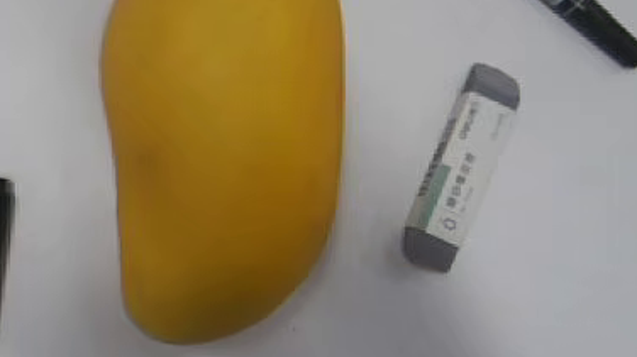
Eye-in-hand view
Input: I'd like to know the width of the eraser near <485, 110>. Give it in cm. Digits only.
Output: 1.7
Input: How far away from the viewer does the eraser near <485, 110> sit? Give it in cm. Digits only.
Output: 24.5
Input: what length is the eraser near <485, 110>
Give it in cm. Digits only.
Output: 6.3
